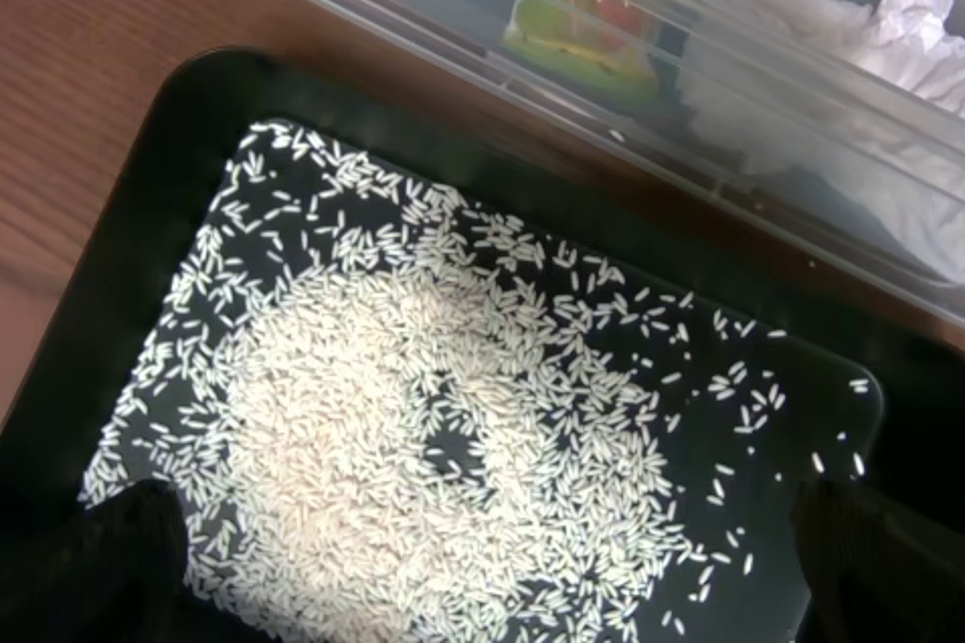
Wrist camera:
[request] Is the black tray at (233, 87) within a radius of 300 millimeters around the gripper fingertips?
[reply] yes
